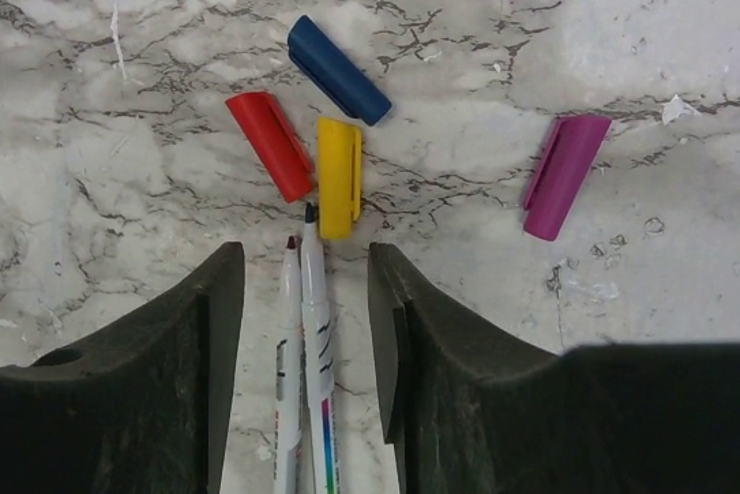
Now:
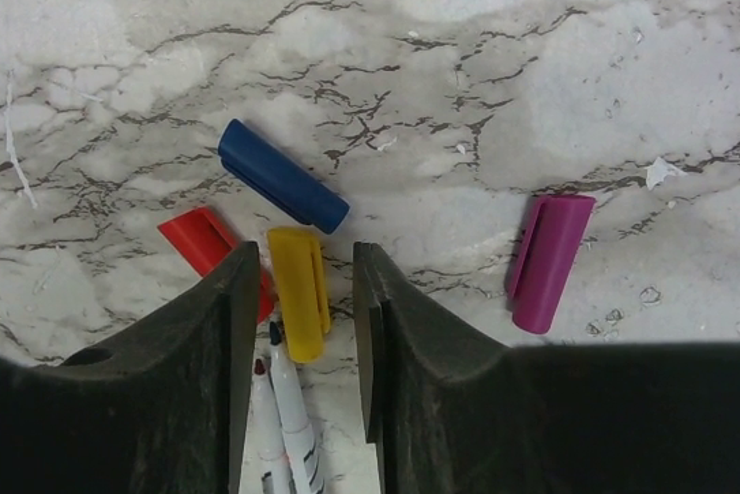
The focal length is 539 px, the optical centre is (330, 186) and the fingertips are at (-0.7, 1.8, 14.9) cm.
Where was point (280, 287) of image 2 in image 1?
[320, 174]
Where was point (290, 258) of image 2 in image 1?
[334, 148]
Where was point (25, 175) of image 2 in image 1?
[121, 50]
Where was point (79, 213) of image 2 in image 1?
[160, 88]
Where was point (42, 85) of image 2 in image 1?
out of view
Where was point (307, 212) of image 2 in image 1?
[354, 107]
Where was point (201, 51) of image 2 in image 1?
out of view
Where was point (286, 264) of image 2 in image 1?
[329, 153]
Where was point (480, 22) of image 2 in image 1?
out of view
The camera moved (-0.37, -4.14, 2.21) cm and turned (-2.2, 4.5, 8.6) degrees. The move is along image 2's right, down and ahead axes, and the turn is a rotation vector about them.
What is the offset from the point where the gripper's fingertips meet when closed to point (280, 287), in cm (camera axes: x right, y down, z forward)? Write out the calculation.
In image 1: (320, 174)
Lens distortion: small
With the camera's turn undone = (320, 174) rotated by (2.2, -4.5, -8.6) degrees = (274, 158)
Disparity in y = 158 - 287 = -129 px
Pixels from centre = 158 - 186 = -28 px
Depth = (focal length * move down - pixels from centre * move ahead) / disparity = (539 * (-4.14) - (-28) * 2.21) / (-129) = (-2231.46 - (-61.88)) / (-129) = -2169.58 / (-129) = 16.8 cm
Right of the camera = (x - centre x) * depth / focal length = (280 - 330) * 16.8 / 539 = -1.6 cm
Down from the camera = (y - centre y) * depth / focal length = (287 - 186) * 16.8 / 539 = 3.1 cm
Offset = (right, down, depth) - fingertips = (-1.6, 3.1, 16.8) - (-0.7, 1.8, 14.9) = (-0.9, 1.3, 1.9) cm
If I closed now, would that point be between the fingertips? no
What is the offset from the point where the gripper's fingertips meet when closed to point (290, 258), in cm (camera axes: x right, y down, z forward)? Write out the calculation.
In image 1: (334, 148)
Lens distortion: small
With the camera's turn undone = (334, 148) rotated by (2.2, -4.5, -8.6) degrees = (284, 130)
Disparity in y = 130 - 258 = -128 px
Pixels from centre = 130 - 186 = -56 px
Depth = (focal length * move down - pixels from centre * move ahead) / disparity = (539 * (-4.14) - (-56) * 2.21) / (-128) = (-2231.46 - (-123.76)) / (-128) = -2107.7 / (-128) = 16.5 cm
Right of the camera = (x - centre x) * depth / focal length = (290 - 330) * 16.5 / 539 = -1.2 cm
Down from the camera = (y - centre y) * depth / focal length = (258 - 186) * 16.5 / 539 = 2.2 cm
Offset = (right, down, depth) - fingertips = (-1.2, 2.2, 16.5) - (-0.7, 1.8, 14.9) = (-0.5, 0.4, 1.6) cm
If I closed now, would that point be between the fingertips? maybe
